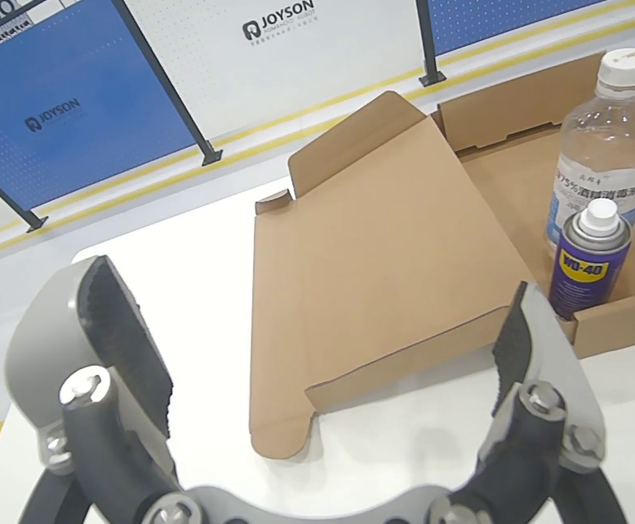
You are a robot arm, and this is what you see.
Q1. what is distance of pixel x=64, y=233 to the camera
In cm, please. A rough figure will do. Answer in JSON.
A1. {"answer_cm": 253}

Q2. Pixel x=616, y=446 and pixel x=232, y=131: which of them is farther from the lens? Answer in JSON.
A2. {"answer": "pixel x=232, y=131"}

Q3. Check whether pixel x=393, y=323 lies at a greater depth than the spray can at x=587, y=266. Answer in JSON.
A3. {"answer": true}

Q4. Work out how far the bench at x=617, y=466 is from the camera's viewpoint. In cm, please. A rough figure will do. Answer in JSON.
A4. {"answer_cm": 25}

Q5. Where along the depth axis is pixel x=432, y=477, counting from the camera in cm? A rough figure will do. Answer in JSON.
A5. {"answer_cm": 29}

